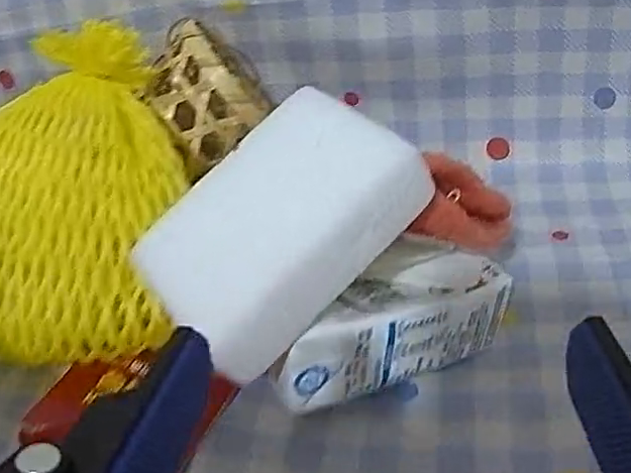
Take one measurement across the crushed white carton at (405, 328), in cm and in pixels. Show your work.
True size ≈ 9.1 cm
Edge pixels: (326, 408), (478, 256)
Size in pixels = sqrt((478 - 326)^2 + (408 - 256)^2) = 215 px
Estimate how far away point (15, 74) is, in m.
0.37
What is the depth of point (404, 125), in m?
0.40
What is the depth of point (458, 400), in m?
0.26
